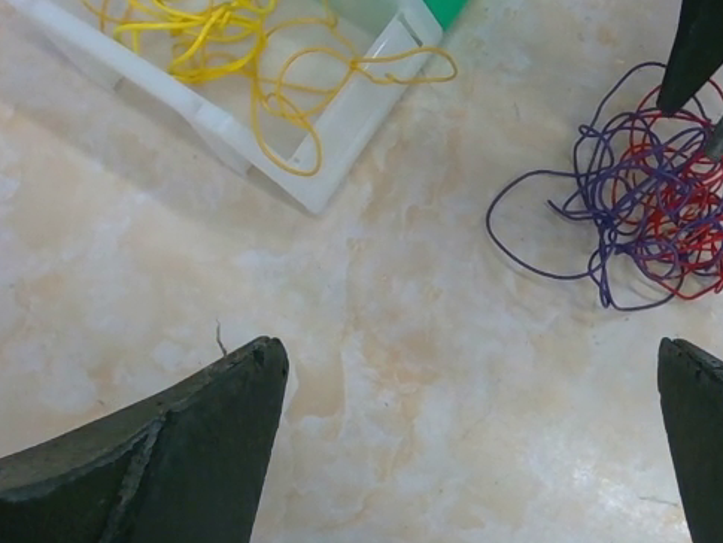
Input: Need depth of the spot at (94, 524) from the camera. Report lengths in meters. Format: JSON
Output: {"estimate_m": 0.082}
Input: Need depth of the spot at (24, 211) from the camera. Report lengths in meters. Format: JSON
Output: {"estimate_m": 0.378}
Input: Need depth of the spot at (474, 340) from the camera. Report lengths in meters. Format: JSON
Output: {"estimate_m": 0.339}
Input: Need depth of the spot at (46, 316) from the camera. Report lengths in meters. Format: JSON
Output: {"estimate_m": 0.365}
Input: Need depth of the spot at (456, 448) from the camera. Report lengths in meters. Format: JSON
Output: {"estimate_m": 0.330}
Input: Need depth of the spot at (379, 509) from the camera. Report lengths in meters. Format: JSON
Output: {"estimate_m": 0.329}
